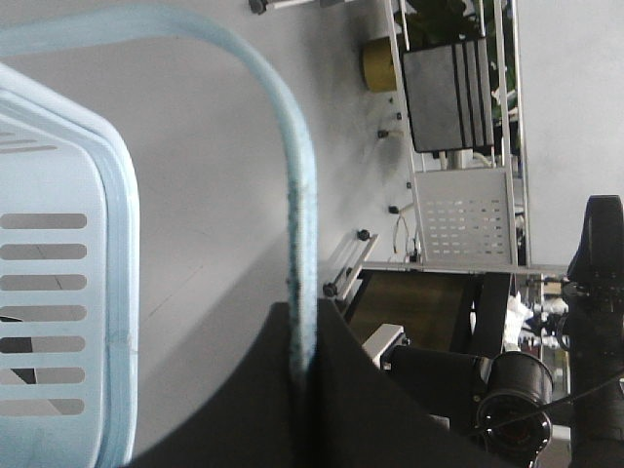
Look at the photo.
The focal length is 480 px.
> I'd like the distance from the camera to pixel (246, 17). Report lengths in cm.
165 centimetres
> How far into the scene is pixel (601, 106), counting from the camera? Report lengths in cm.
163 centimetres
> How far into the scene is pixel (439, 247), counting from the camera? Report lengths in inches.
84 inches
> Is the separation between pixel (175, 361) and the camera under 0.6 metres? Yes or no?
No
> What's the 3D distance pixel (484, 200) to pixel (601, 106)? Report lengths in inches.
20 inches
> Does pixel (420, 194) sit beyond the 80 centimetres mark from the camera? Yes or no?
Yes
